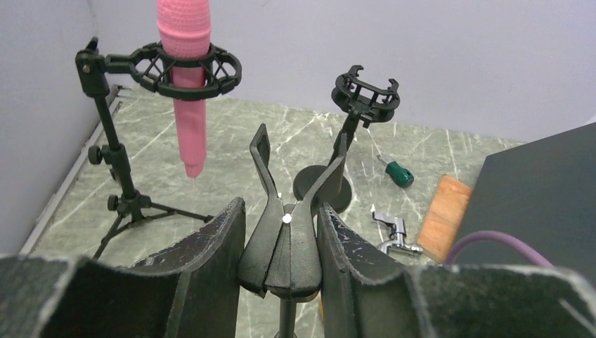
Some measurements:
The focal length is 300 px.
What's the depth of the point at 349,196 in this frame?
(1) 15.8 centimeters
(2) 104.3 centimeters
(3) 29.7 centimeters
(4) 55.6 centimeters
4
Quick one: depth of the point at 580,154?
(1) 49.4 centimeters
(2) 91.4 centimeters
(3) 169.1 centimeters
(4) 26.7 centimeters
1
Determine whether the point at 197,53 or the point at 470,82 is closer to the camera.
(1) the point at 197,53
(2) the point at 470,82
1
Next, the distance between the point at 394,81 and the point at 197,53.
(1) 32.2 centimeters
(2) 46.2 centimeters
1
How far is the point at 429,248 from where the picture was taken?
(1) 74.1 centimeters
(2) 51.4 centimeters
2
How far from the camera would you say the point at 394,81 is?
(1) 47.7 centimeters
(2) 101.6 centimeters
1
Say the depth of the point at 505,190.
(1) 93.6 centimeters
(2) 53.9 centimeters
2
